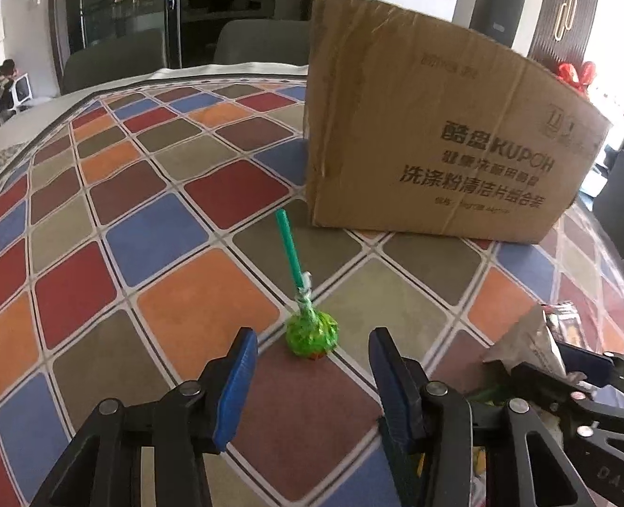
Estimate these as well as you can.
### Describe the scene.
A lollipop in a green wrapper stands with its green stick pointing up, just beyond a pair of black and blue gripper fingers. Behind it is a brown cardboard box with Chinese text printed on it. Chairs are visible in the background, and part of another dark gripper or robot arm is at the right edge beside some shiny packaging.

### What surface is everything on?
It is a table with a multicoloured, diamond-tile patterned top.

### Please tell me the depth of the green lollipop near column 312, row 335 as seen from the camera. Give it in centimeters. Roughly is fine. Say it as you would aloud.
thirteen centimetres

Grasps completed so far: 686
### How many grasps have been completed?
686 grasps have been completed so far.

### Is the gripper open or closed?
Open

